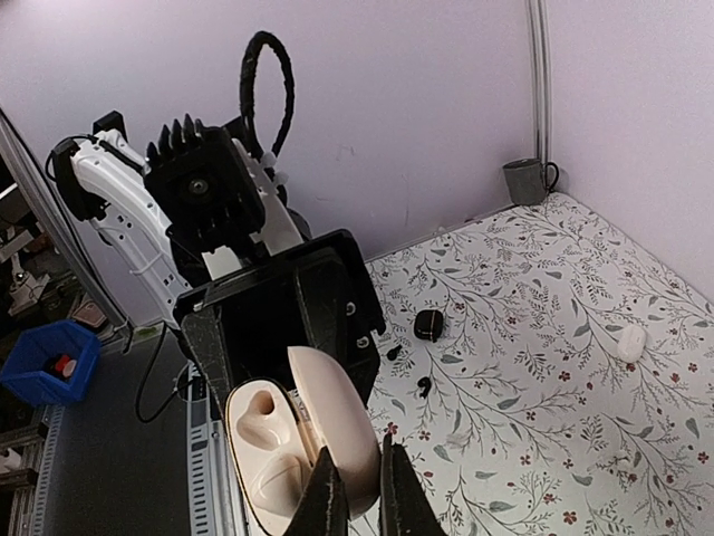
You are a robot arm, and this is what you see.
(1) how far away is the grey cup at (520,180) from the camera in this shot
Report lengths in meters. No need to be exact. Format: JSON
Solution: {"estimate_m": 0.76}
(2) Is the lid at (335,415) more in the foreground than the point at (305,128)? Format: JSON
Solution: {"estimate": true}
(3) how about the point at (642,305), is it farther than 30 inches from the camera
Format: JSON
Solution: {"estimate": false}
